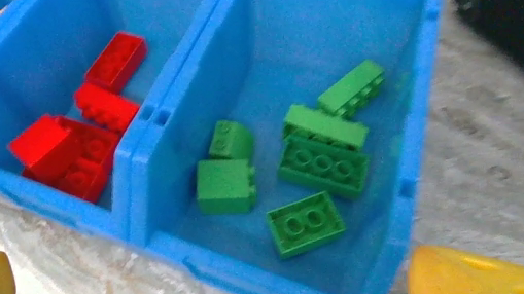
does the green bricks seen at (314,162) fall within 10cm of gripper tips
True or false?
false
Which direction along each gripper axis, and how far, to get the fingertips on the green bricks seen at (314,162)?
8.4cm to the right, then 9.6cm down, then 20.1cm forward
